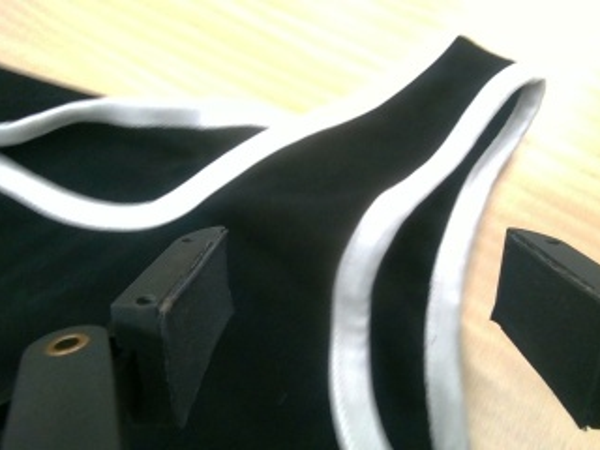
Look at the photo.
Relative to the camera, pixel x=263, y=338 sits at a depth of 115mm.
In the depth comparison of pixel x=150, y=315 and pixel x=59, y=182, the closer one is pixel x=150, y=315.
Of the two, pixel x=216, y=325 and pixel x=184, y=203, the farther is pixel x=184, y=203.
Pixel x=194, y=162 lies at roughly 167mm from the camera.
